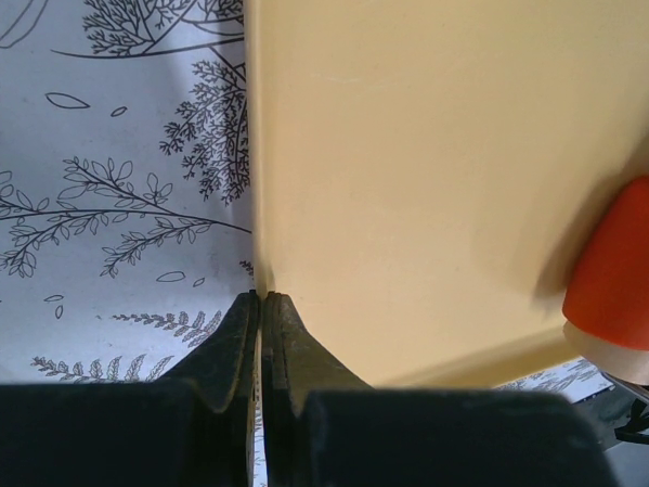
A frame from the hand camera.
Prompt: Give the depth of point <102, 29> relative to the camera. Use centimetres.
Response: 9.4

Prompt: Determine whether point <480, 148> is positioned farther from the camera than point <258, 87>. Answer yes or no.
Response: Yes.

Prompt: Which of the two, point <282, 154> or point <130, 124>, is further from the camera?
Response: point <282, 154>

